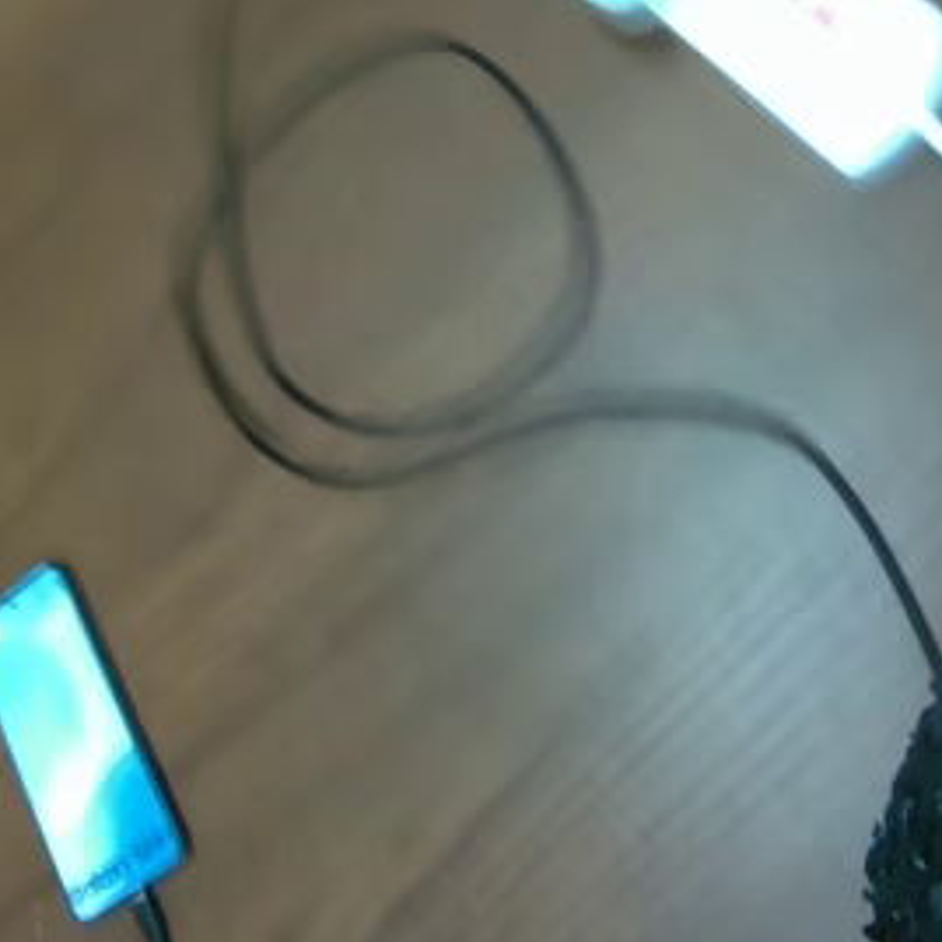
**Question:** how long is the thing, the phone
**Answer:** 6.4 inches

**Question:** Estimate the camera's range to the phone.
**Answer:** 21.5 inches

